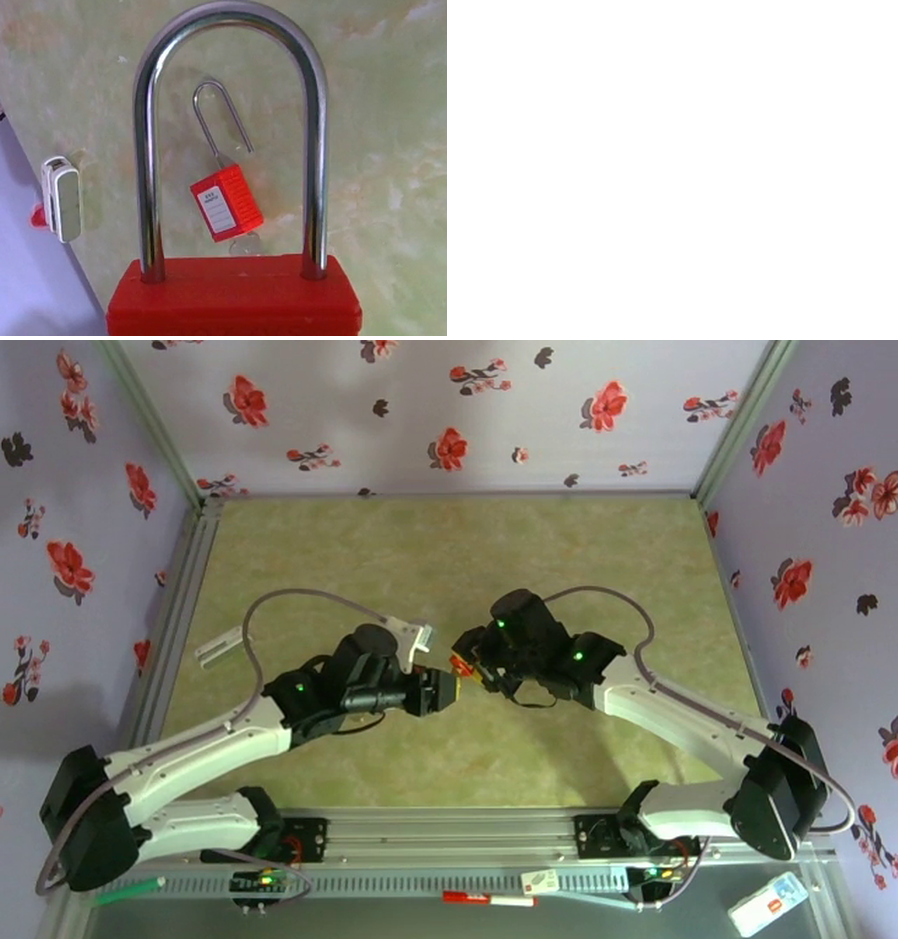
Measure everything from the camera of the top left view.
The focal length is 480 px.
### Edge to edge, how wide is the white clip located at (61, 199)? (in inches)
Maybe 1.7 in.

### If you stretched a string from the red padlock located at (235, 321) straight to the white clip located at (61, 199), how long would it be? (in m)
approx 0.491 m

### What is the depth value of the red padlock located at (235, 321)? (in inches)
That's 2.8 in.

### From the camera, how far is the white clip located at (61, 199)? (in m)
Roughly 0.525 m.

